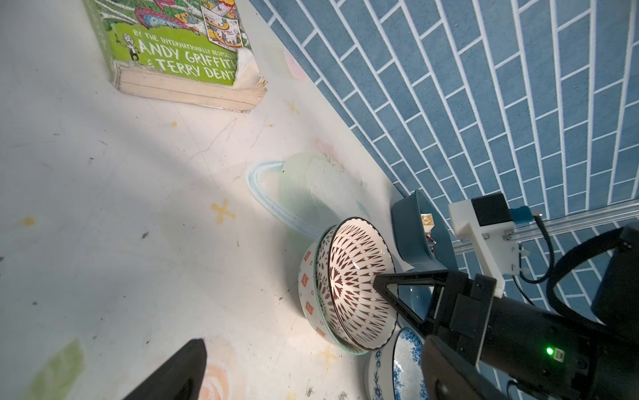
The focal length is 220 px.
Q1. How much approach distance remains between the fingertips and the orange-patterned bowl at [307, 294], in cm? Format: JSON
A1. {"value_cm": 8.4}

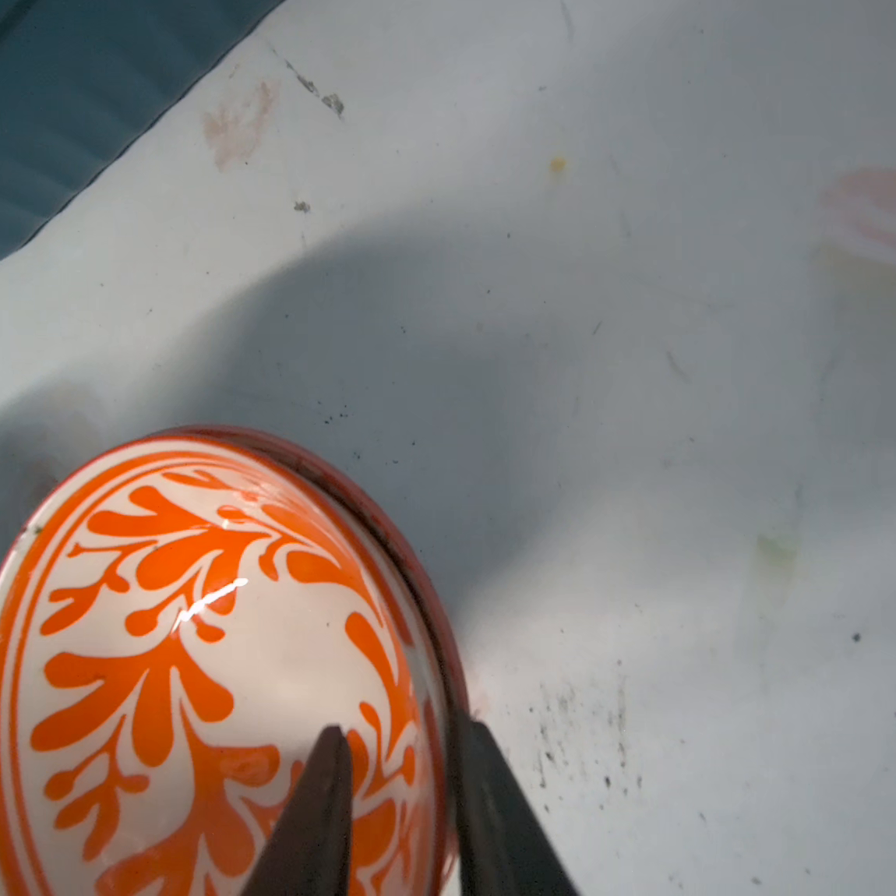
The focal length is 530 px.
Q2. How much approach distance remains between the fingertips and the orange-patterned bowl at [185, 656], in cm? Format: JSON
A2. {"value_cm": 3.4}

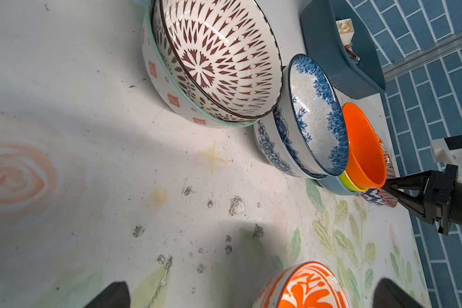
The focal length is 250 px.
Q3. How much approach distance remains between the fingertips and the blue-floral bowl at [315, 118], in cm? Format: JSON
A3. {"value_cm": 22.7}

